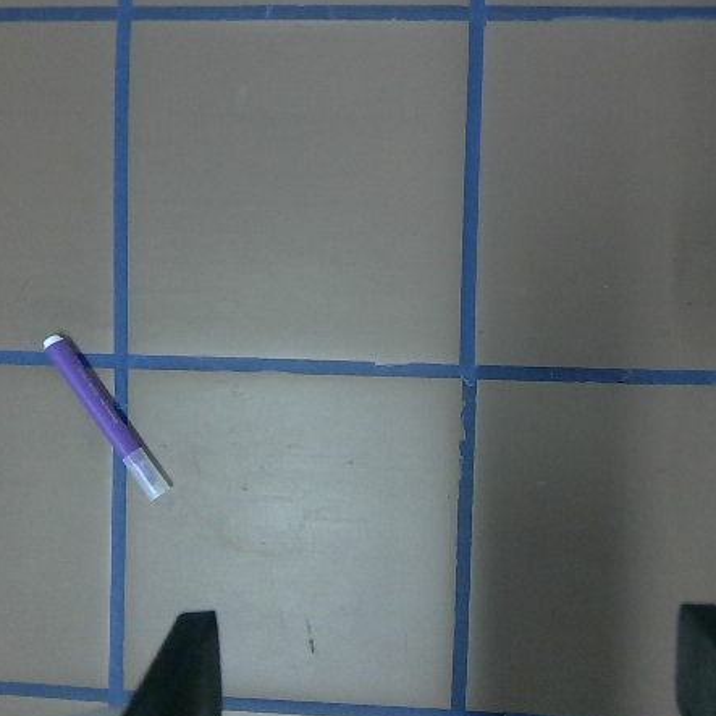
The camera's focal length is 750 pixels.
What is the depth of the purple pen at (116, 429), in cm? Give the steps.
Actual span: about 13.4 cm
Edges: (51, 337), (162, 494)
Apparent span = sqrt((162 - 51)^2 + (494 - 337)^2) = 192 px
Distance from the camera = focal length * actual span / apparent span = 750 * 13.4 / 192 = 52.3 cm
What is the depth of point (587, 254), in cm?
50.0
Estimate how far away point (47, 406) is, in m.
0.529
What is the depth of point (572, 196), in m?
0.499
